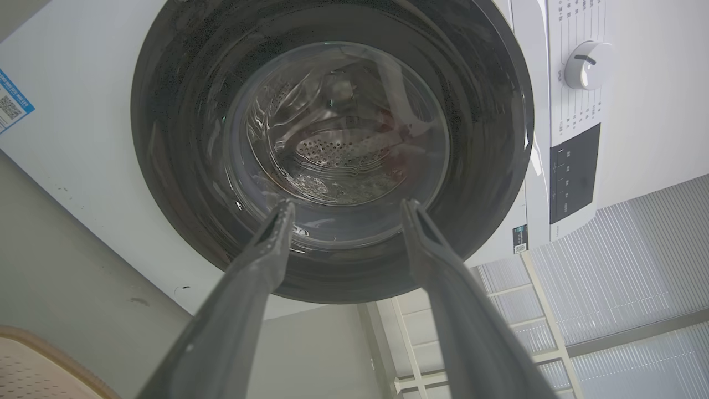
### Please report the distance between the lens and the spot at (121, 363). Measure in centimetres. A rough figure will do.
46 cm

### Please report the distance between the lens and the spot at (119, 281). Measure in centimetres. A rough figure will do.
51 cm

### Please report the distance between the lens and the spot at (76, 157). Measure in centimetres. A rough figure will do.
39 cm

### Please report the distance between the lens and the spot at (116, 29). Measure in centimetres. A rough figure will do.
30 cm

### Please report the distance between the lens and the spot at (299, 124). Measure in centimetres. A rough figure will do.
43 cm

